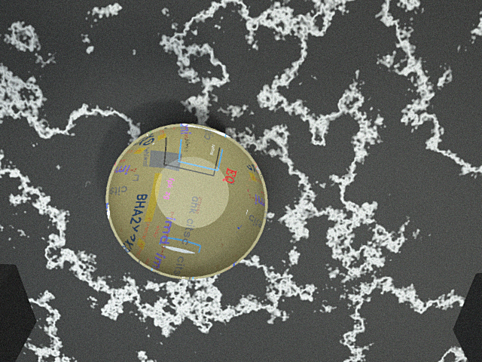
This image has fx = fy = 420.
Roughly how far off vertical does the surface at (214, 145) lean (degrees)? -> 44
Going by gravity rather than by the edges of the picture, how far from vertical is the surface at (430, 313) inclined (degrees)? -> 90
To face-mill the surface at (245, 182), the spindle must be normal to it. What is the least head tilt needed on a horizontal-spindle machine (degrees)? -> 44
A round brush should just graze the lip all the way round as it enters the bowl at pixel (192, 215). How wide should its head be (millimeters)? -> 91
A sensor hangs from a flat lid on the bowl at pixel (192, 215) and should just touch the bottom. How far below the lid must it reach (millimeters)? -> 26
